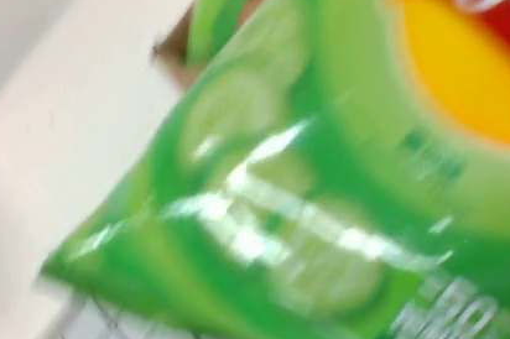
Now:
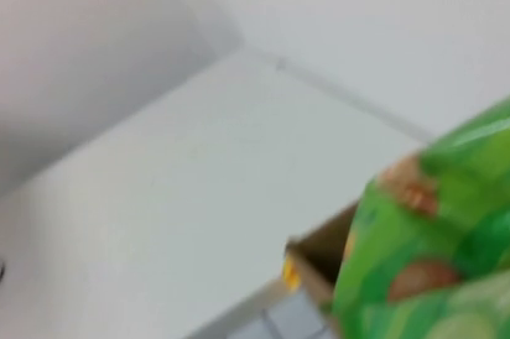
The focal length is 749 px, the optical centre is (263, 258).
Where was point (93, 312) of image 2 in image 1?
[30, 253]
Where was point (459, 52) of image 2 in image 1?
out of view
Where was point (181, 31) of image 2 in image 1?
out of view
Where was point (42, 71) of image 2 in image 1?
out of view
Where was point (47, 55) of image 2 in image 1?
out of view
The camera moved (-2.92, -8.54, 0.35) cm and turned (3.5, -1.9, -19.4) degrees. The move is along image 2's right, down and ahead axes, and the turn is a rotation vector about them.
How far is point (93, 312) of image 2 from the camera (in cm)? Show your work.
Same point in image 1: (30, 253)
Lens distortion: small
Corrected for the turn = (30, 253) rotated by (-3.5, 1.9, 19.4) degrees = (64, 226)
Parallax in y = 226 - 312 = -86 px
Pixels from centre = 226 - 258 = -32 px
Depth = (focal length × move down - pixels from centre × move ahead) / parallax = (749 × (-8.54) - (-32) × 0.35) / (-86) = (-6396.46 - (-11.2)) / (-86) = -6385.26 / (-86) = 74.2 cm
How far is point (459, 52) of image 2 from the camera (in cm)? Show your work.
Same point in image 1: out of view, so can't triangulate
Estimated depth ≈ 57.9 cm
